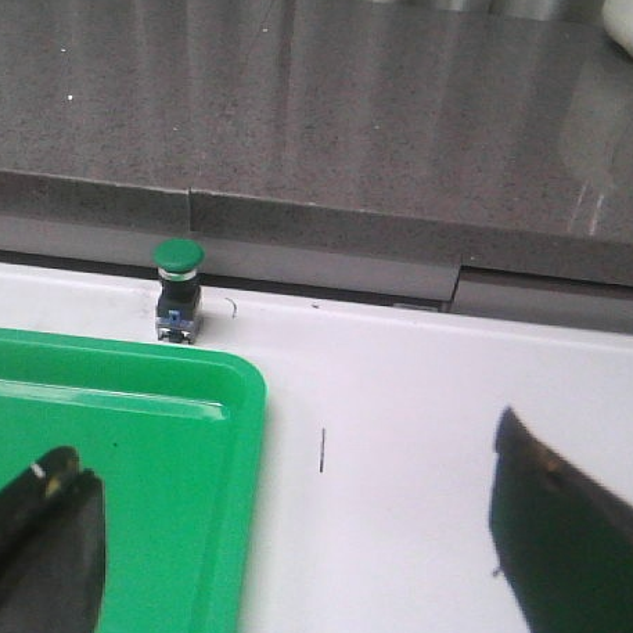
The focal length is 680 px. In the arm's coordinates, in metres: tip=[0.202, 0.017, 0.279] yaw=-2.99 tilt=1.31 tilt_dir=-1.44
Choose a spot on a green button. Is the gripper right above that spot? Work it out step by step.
Green button: pixel (176, 256)
Going straight down, the gripper lands: below the image
Gap right in the image ≈ -0.071 m
Gap up in the image ≈ 0.351 m
Image right, in the arm's axes = (cos(yaw), sin(yaw)) = (cos(-2.99), sin(-2.99)) = (-0.989, -0.151)
Image up, in the arm's axes = (-sin(yaw), cos(yaw)) = (0.151, -0.989)
Move = gap right × image right + gap up × image up = -0.071 × (-0.989, -0.151) + 0.351 × (0.151, -0.989) = (0.123, -0.336) m
New position = tip + move = (0.202, 0.017) + (0.123, -0.336) = (0.325, -0.319) m
Length of the move = √(0.123² + (-0.336)²) = 0.358 m
Lined up (within 0.02 m)? 0.358 ≥ 0.02, so no
